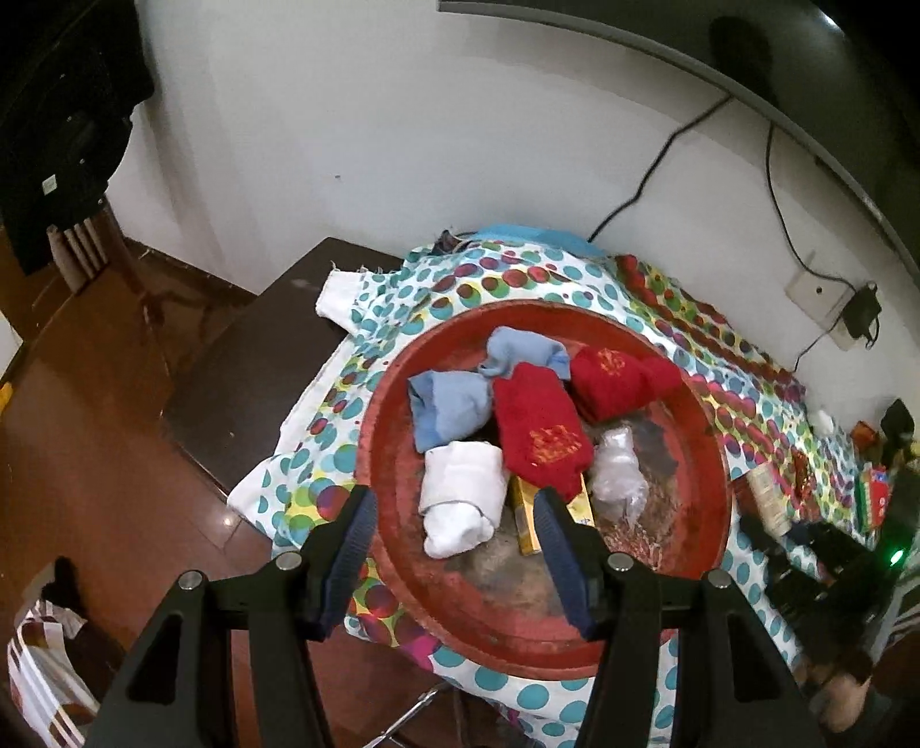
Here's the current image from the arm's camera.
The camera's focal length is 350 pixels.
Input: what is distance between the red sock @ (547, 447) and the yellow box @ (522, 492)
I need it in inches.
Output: 1.9
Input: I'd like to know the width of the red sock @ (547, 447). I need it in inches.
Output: 2.2
